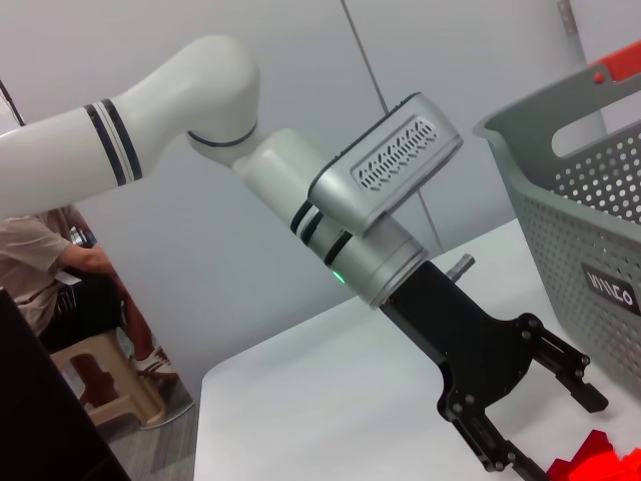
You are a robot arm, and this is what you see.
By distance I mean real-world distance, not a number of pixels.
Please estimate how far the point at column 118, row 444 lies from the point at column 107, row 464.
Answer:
1738 mm
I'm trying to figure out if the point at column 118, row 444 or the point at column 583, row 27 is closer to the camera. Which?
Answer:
The point at column 583, row 27
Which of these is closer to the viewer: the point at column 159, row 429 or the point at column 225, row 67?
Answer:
The point at column 225, row 67
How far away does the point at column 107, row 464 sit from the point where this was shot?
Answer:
699 mm
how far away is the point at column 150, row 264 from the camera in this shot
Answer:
793 mm
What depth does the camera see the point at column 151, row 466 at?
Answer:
2041 mm
